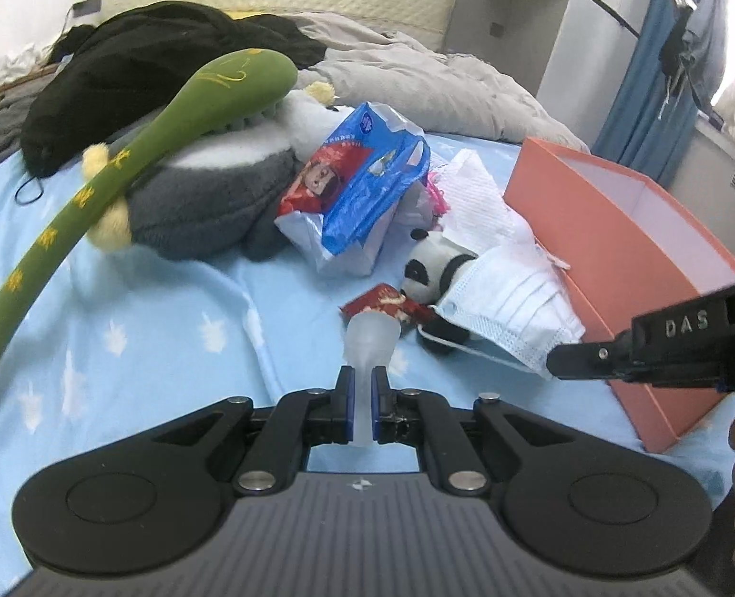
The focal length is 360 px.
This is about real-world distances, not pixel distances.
Point (x=620, y=178) and point (x=112, y=138) are 76.1 centimetres apart.
Point (x=648, y=251) appears at a camera distance of 22.1 centimetres.
Judging by eye, point (x=620, y=178) is 42.6 centimetres from the camera.
The z-distance from the camera to point (x=100, y=398) is 16.9 centimetres.
From point (x=648, y=251) to point (x=301, y=170) it is 29.5 centimetres.
Relative to the camera, point (x=112, y=138) sits at a depth of 37.9 centimetres.
